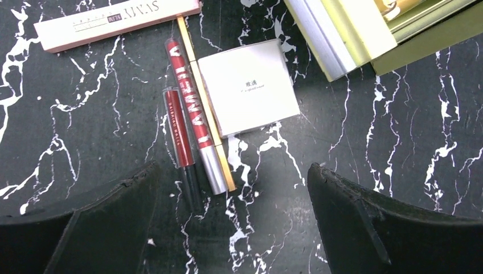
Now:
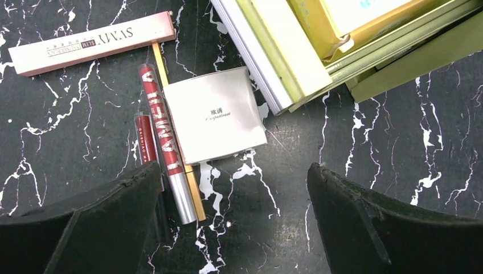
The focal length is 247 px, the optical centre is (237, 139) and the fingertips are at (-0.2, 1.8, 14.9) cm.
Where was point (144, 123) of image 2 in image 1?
[173, 98]
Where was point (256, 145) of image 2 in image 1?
[284, 117]
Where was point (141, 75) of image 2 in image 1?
[168, 50]
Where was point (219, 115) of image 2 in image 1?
[253, 87]
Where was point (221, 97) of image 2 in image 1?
[255, 70]
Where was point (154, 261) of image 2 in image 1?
[187, 230]
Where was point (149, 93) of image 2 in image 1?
[177, 68]
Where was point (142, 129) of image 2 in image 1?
[172, 103]
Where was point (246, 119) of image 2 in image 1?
[279, 91]
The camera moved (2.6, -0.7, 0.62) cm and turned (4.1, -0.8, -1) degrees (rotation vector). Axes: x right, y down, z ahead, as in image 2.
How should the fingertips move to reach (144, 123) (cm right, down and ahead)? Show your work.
Same point in image 1: (173, 98)
Lens distortion: small
Without the rotation = (173, 98) rotated by (-4.1, 0.8, 1) degrees = (178, 115)
Parallax in x = 178 - 144 = 34 px
Pixels from centre = 178 - 237 = -59 px
Depth = (focal length * move right - pixels from centre * move ahead) / parallax = (247 * 2.6 - (-59) * 0.62) / 34 = (642.2 - (-36.58)) / 34 = 678.78 / 34 = 20.0 cm
Right of the camera = (x - centre x) * depth / focal length = (144 - 237) * 20.0 / 247 = -7.5 cm
Down from the camera = (y - centre y) * depth / focal length = (123 - 139) * 20.0 / 247 = -1.3 cm
Offset = (right, down, depth) - fingertips = (-7.5, -1.3, 20.0) - (-0.2, 1.8, 14.9) = (-7.3, -3.1, 5.1) cm
Between the fingers? no
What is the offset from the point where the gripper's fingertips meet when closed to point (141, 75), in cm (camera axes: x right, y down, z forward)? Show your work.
Same point in image 1: (168, 50)
Lens distortion: small
Without the rotation = (168, 50) rotated by (-4.1, 0.8, 1) degrees = (175, 69)
Parallax in x = 175 - 141 = 34 px
Pixels from centre = 175 - 237 = -62 px
Depth = (focal length * move right - pixels from centre * move ahead) / parallax = (247 * 2.6 - (-62) * 0.62) / 34 = (642.2 - (-38.44)) / 34 = 680.64 / 34 = 20.0 cm
Right of the camera = (x - centre x) * depth / focal length = (141 - 237) * 20.0 / 247 = -7.8 cm
Down from the camera = (y - centre y) * depth / focal length = (75 - 139) * 20.0 / 247 = -5.2 cm
Offset = (right, down, depth) - fingertips = (-7.8, -5.2, 20.0) - (-0.2, 1.8, 14.9) = (-7.6, -7.0, 5.1) cm
Between the fingers? no
